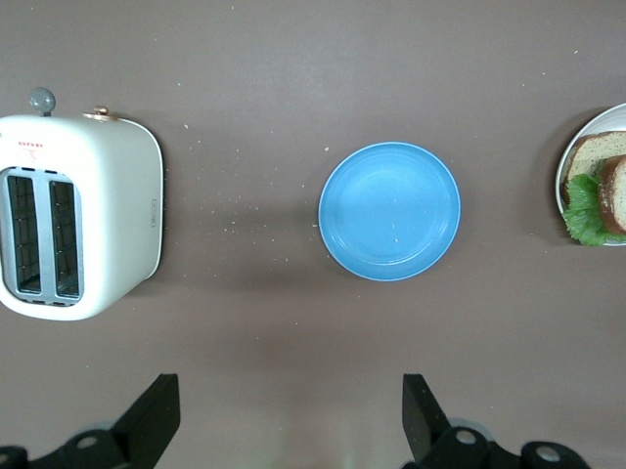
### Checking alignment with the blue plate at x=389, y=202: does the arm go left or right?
right

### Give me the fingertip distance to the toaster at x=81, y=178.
33.4 centimeters

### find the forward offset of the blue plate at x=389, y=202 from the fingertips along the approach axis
38.9 centimeters

